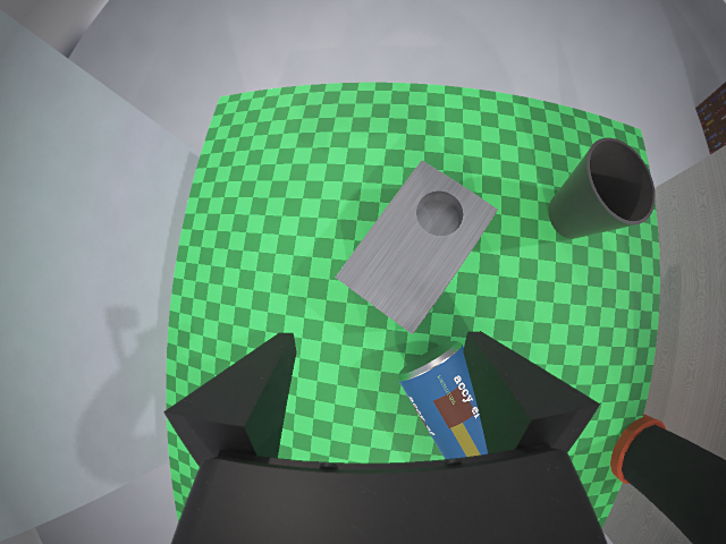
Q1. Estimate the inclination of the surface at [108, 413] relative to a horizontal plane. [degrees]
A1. 90 degrees

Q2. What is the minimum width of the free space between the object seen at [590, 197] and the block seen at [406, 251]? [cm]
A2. 7.6 centimetres

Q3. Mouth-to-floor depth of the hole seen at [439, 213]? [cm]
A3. 2.4 centimetres

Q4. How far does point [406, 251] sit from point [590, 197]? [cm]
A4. 16.1 centimetres

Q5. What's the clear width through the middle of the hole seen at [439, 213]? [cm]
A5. 3.9 centimetres

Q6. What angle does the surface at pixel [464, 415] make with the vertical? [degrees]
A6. 83 degrees

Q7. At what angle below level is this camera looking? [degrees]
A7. 79 degrees

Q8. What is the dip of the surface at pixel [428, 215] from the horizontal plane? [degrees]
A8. 0 degrees

